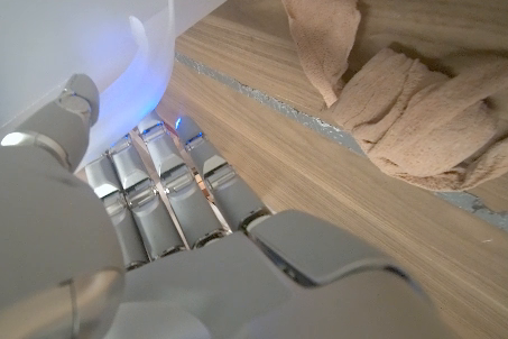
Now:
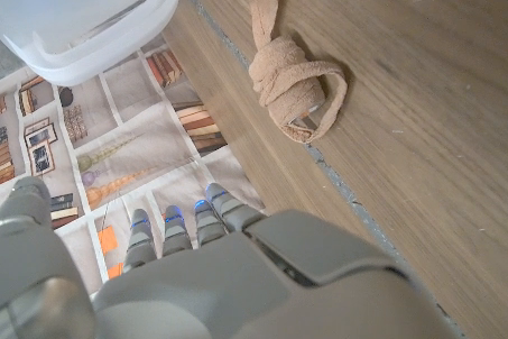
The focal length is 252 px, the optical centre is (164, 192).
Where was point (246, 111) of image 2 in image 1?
[291, 161]
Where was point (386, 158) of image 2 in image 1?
out of view
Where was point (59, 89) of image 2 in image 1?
hidden
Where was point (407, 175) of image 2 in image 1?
out of view
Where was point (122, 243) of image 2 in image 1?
out of view
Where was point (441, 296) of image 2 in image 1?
out of view
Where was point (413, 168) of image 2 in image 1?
out of view
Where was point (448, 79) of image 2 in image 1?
out of view
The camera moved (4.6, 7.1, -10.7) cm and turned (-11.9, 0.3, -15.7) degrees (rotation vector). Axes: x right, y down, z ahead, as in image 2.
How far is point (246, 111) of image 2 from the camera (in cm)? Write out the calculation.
Same point in image 1: (291, 161)
Lens distortion: small, but non-square pixels can throw off triangulation
Depth ≈ 46.1 cm
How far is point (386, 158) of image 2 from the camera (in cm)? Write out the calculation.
Same point in image 1: out of view, so can't triangulate
Depth ≈ 22.7 cm
